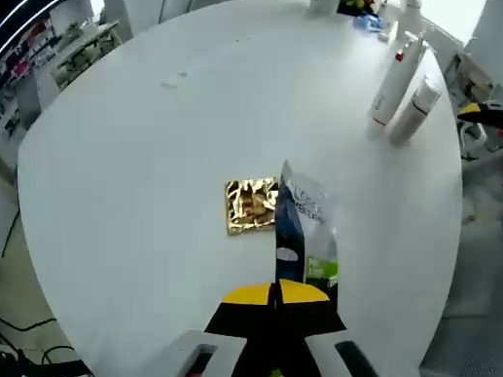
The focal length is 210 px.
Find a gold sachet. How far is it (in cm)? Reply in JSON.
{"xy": [250, 204], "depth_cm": 22.8}
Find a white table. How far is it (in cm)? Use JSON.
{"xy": [131, 148], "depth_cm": 26.1}
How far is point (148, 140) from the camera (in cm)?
26.8
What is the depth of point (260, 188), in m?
0.237
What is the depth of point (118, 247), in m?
0.196
